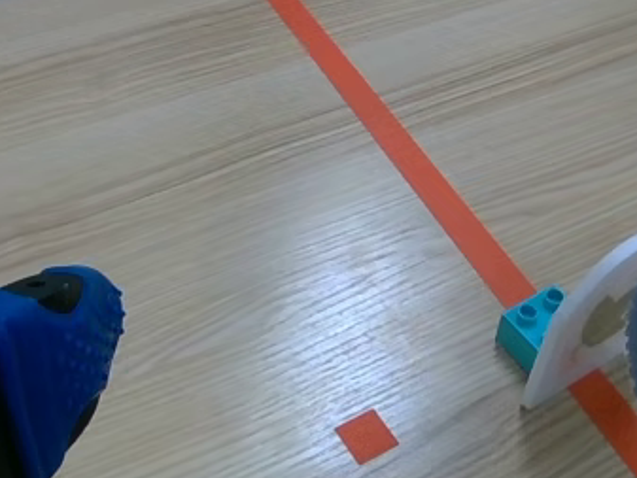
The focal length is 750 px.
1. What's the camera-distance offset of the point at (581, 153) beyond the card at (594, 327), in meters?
approximately 0.13 meters
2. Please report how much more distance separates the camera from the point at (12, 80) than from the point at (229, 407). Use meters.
approximately 0.14 meters
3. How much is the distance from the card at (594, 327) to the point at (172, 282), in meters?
approximately 0.19 meters
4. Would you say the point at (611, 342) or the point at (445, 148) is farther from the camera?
the point at (445, 148)
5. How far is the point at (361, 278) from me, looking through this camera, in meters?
approximately 0.36 meters
